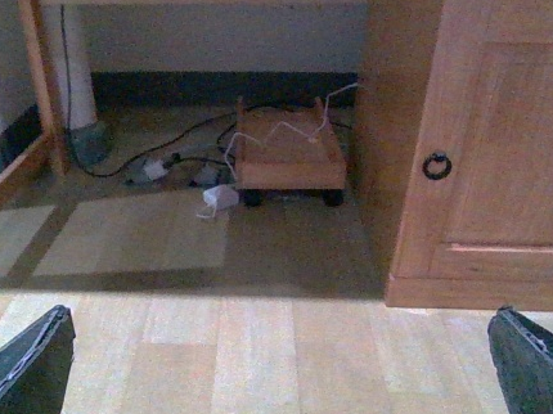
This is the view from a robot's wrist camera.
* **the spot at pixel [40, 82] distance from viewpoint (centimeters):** 118
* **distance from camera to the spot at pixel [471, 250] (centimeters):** 87
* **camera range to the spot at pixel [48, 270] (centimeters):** 97
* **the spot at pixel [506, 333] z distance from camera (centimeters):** 10
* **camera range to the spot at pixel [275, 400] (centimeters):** 74
